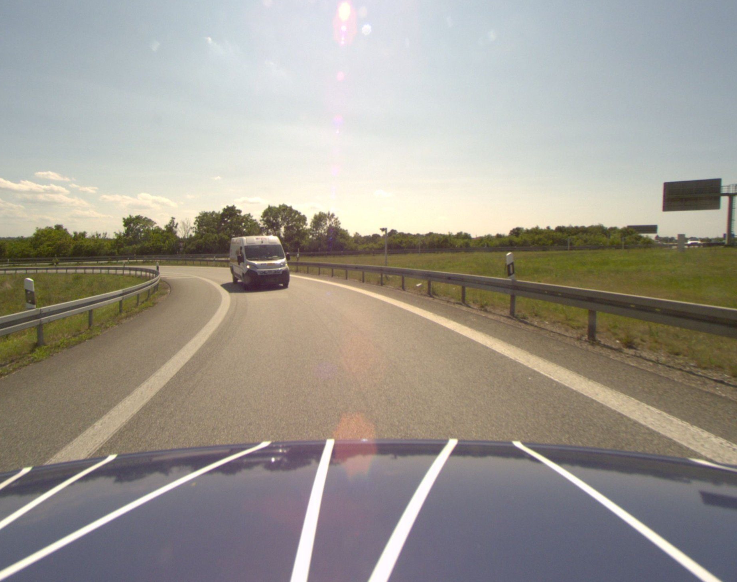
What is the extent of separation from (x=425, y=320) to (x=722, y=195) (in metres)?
66.2

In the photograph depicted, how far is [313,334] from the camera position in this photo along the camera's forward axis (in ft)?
24.4

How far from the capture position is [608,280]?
50.0 ft

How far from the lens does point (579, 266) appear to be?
20968 mm

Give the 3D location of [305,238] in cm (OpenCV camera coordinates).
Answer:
(-1131, -906, 6172)

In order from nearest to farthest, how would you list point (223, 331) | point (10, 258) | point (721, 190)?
1. point (223, 331)
2. point (721, 190)
3. point (10, 258)

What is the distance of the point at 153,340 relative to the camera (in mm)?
7399

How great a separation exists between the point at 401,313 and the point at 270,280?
801 centimetres

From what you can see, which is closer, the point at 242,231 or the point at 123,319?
the point at 123,319

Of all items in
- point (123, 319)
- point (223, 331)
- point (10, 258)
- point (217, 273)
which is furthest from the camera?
point (10, 258)

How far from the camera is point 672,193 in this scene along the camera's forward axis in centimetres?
5662

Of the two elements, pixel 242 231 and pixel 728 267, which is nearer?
pixel 728 267

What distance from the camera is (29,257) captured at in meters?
62.7

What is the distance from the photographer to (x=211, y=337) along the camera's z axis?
759 centimetres

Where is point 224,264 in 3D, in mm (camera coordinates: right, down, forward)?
(-17258, -3115, 41214)

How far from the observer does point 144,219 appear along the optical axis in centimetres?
7185

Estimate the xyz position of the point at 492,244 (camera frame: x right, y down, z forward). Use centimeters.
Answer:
(1908, -743, 5936)

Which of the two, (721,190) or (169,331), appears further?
(721,190)

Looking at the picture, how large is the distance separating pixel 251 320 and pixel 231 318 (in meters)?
0.85

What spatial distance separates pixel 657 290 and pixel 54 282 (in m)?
46.1

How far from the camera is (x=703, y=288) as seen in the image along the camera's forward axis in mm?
11984

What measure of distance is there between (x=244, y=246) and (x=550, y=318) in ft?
41.4

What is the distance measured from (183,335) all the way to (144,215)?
80320 millimetres
